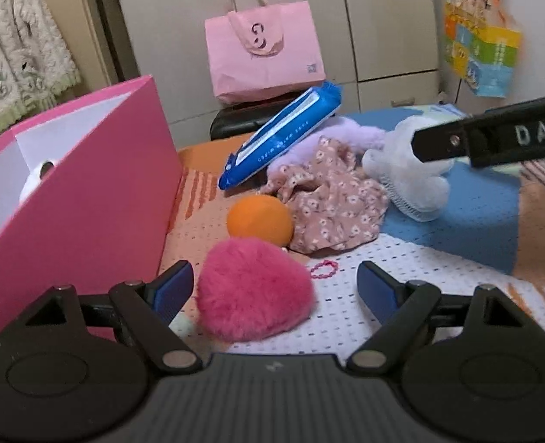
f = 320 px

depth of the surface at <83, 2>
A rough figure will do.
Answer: around 80 cm
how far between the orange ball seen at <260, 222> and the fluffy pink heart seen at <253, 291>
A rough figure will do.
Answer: around 6 cm
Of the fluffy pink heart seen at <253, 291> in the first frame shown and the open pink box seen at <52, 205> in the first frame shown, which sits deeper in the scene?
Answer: the fluffy pink heart
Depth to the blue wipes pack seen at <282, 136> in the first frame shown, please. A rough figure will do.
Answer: around 26 cm
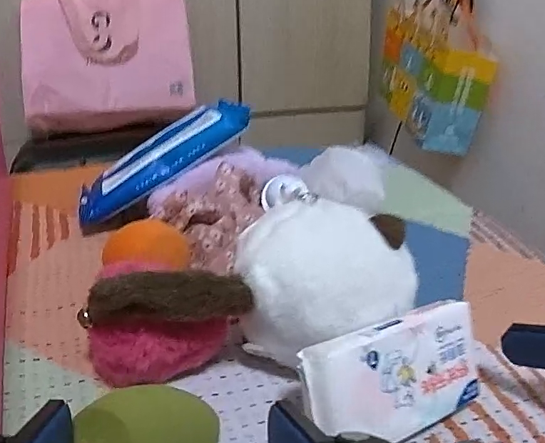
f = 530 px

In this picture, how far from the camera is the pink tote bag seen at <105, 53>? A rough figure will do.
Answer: around 92 cm
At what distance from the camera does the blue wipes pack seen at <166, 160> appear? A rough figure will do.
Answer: around 33 cm
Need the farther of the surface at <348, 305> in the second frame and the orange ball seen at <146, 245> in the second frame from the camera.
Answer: the orange ball seen at <146, 245> in the second frame
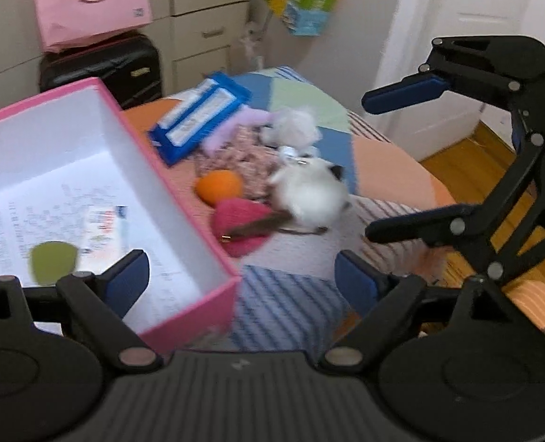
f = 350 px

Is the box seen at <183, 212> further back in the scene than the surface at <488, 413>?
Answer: yes
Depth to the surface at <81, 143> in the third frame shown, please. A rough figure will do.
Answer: around 38 cm
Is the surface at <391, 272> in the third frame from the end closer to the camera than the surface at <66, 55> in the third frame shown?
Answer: yes
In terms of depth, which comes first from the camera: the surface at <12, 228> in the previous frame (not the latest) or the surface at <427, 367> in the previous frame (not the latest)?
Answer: the surface at <427, 367> in the previous frame (not the latest)
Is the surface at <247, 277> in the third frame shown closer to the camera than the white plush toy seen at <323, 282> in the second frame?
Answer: no
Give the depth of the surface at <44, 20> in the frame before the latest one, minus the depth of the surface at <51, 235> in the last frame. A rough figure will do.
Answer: 56 cm
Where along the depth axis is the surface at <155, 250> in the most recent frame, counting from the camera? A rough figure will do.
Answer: around 34 cm
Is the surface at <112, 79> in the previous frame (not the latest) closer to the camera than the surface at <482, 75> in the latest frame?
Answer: no
